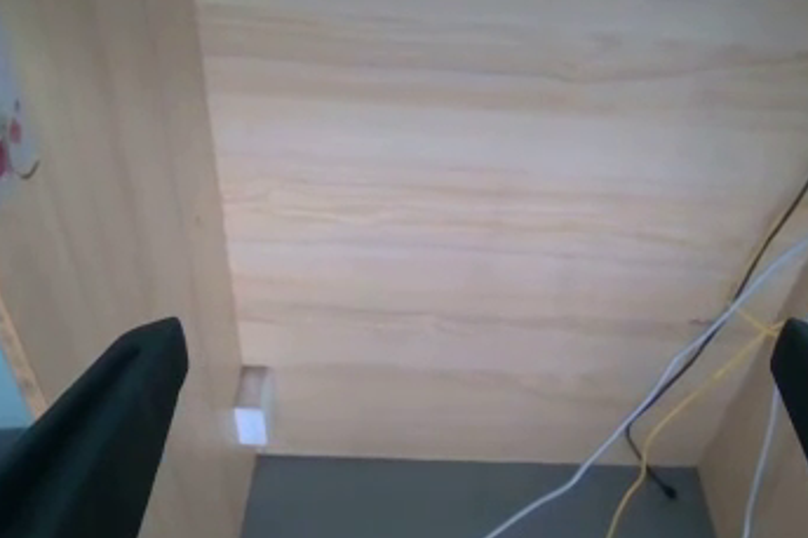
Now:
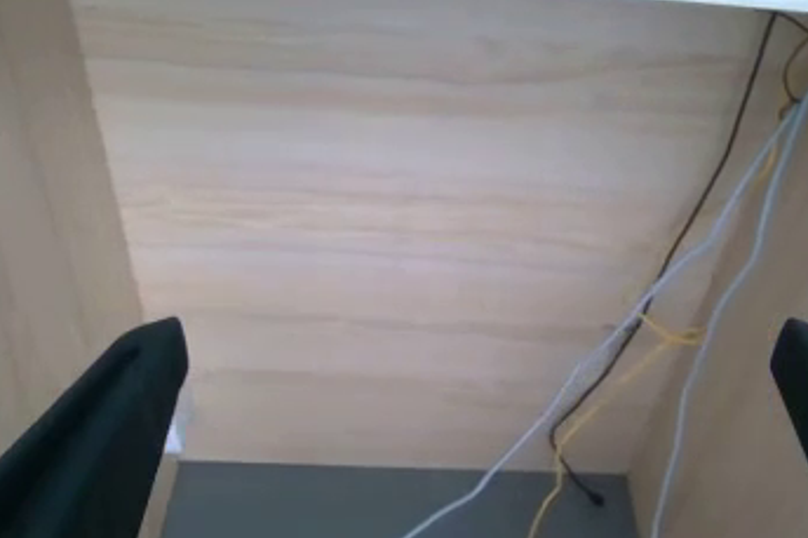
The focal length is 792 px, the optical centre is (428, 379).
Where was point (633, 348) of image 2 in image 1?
[720, 343]
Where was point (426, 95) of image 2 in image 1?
[537, 91]
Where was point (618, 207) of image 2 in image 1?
[716, 202]
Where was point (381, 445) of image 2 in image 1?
[458, 439]
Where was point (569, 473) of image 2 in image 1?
[648, 466]
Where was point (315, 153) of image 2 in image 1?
[422, 150]
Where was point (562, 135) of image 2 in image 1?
[667, 130]
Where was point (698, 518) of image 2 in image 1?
[787, 510]
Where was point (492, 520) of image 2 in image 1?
[569, 513]
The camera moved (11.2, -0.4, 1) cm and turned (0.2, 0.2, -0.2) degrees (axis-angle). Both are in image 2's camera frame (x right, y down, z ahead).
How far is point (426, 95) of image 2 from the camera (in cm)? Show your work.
Same point in image 1: (537, 91)
Lens distortion: small
With the camera's turn undone = (537, 91) rotated by (-0.2, -0.2, 0.2) degrees = (535, 95)
Disparity in x = 535 - 426 = 109 px
Pixels from centre = 535 - 428 = 107 px
Depth = (focal length * move right - pixels from centre * move ahead) / disparity = (792 * 11.2 - 107 * 1) / 109 = (8870.4 - 107) / 109 = 8763.4 / 109 = 80.4 cm
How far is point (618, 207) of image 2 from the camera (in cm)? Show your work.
Same point in image 1: (716, 202)
Lens distortion: small
With the camera's turn undone = (716, 202) rotated by (-0.2, -0.2, 0.2) degrees = (713, 206)
Disparity in x = 713 - 618 = 95 px
Pixels from centre = 713 - 428 = 285 px
Depth = (focal length * move right - pixels from centre * move ahead) / disparity = (792 * 11.2 - 285 * 1) / 95 = (8870.4 - 285) / 95 = 8585.4 / 95 = 90.4 cm
